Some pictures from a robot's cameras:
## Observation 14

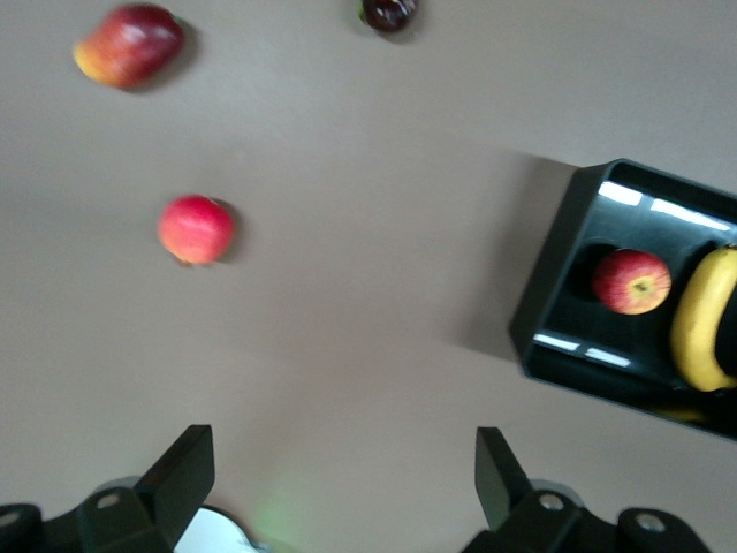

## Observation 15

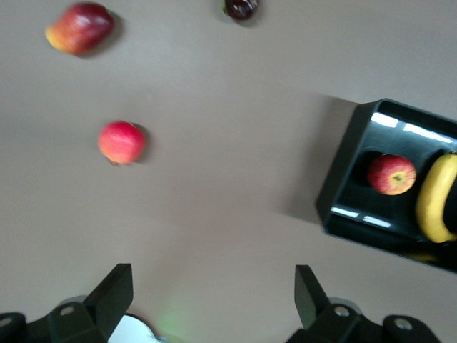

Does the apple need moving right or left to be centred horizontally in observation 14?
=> left
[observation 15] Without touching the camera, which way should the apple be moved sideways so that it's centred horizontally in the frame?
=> left
